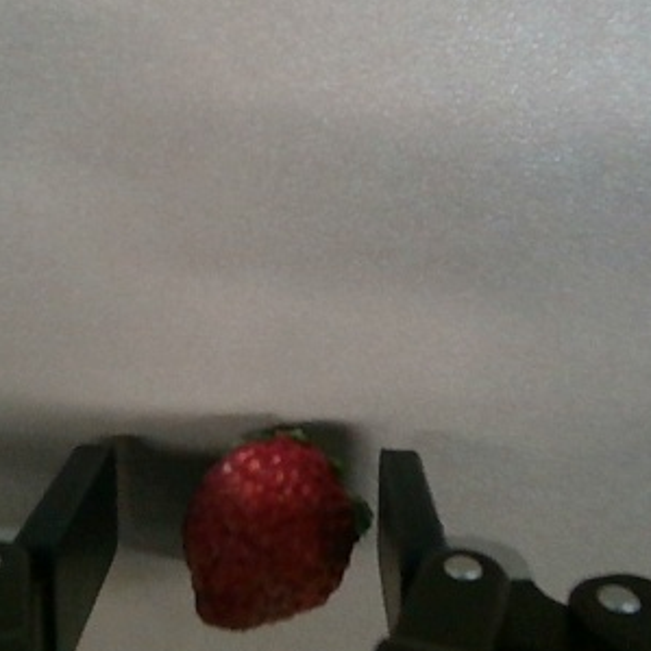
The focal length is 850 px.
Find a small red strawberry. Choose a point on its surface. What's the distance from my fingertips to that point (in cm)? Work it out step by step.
Where the fingertips would meet: at (245, 524), depth ≈ 16.4 cm
Small red strawberry: at (275, 523), depth ≈ 14.3 cm
Ahead = object depth − fingertip depth = 14.3 − 16.4 = -2.1 cm
Right of the fingertips ≈ 0.6 cm
Down from the fingertips ≈ -0.8 cm
Total distance = √(ahead² + right² + down²) = √((-2.1)² + 0.6² + (-0.8)²) = 2.3 cm
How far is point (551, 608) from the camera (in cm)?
11.4
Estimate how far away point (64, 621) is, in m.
0.126
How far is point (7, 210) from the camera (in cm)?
14.6
